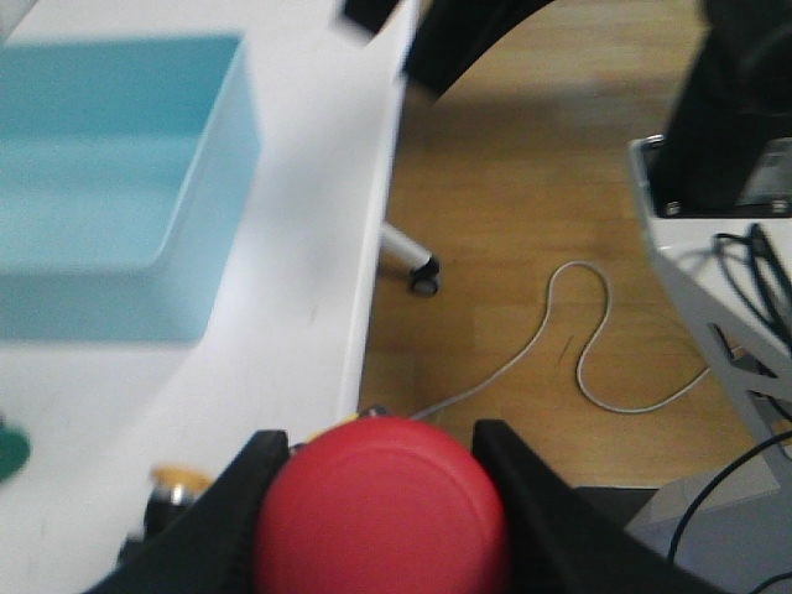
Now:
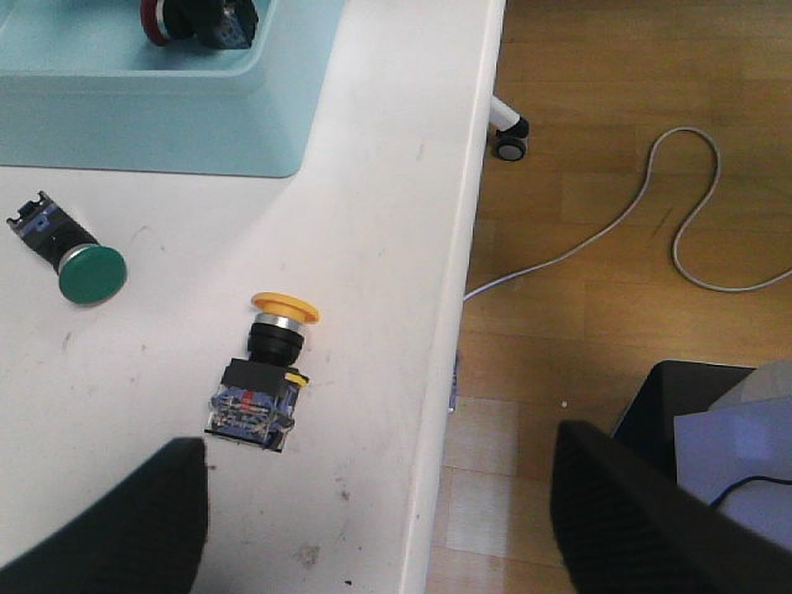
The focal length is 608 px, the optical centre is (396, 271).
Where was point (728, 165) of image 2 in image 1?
[618, 294]
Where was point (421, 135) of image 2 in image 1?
[314, 304]
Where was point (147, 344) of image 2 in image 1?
[44, 521]
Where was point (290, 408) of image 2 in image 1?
hidden
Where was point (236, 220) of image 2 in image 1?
[140, 390]
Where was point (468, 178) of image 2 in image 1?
[355, 342]
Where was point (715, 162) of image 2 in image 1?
[606, 292]
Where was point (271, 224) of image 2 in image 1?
[174, 392]
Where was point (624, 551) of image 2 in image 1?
on the gripper
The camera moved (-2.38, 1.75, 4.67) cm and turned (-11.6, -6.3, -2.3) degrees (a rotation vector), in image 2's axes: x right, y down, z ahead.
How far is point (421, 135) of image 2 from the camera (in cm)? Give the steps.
Same point in image 1: (314, 304)
Lens distortion: small
With the camera's turn undone = (314, 304) rotated by (11.6, 6.3, 2.3) degrees = (382, 178)
Shift in y = 178 - 135 = 43 px
Pixels from centre = 178 - 271 = -93 px
Depth = (focal length * move down - pixels from centre * move ahead) / shift = (608 * 1.75 - (-93) * 4.67) / 43 = (1064 - (-434.31)) / 43 = 1498.31 / 43 = 34.8 cm
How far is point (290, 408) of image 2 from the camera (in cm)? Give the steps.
Same point in image 1: hidden, so can't triangulate
Depth: about 28.3 cm
